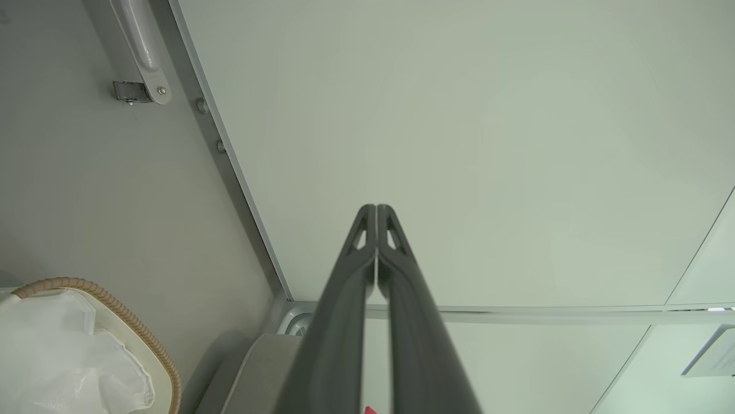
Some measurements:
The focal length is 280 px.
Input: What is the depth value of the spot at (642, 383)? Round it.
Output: About 0.84 meters.
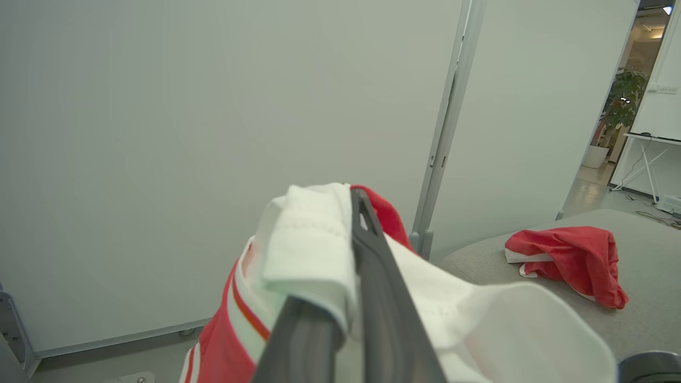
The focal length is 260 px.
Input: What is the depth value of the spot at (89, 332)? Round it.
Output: About 0.50 meters.
